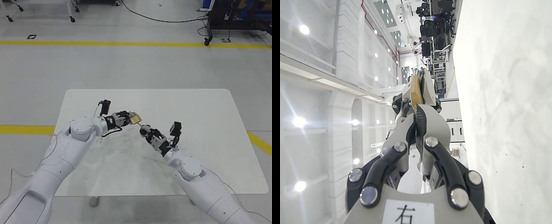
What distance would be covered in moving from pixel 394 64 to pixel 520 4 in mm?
6655

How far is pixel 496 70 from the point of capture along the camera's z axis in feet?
0.720

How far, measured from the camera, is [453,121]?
6.796 ft

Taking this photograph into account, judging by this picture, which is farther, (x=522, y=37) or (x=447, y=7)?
(x=447, y=7)

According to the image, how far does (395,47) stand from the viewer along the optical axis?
6180 millimetres

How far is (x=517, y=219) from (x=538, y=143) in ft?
0.495

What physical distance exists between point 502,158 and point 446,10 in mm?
4297

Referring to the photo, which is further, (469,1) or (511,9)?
(469,1)

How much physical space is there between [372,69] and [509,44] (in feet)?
19.651

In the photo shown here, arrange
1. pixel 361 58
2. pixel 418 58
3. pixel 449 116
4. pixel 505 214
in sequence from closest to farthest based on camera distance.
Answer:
pixel 505 214, pixel 449 116, pixel 361 58, pixel 418 58

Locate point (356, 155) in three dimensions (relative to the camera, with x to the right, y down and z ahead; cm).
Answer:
(-232.1, 165.9, 457.5)

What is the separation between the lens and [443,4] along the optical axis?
10.095 feet

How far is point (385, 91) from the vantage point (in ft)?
17.822

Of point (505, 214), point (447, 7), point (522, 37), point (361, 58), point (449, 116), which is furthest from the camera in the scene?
point (361, 58)

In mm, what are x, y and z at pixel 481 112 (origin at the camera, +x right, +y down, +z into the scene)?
(167, -1, 318)

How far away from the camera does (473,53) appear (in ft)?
1.054

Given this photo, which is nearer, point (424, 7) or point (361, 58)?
point (424, 7)

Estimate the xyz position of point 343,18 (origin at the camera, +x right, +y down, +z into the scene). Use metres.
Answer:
(-2.389, -3.137, 3.706)

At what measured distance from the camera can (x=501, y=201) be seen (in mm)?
248

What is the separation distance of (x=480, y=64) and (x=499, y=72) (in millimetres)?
85

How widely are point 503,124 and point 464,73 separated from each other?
264 millimetres

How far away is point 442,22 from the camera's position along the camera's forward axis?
371.9 centimetres

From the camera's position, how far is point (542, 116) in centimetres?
13.1
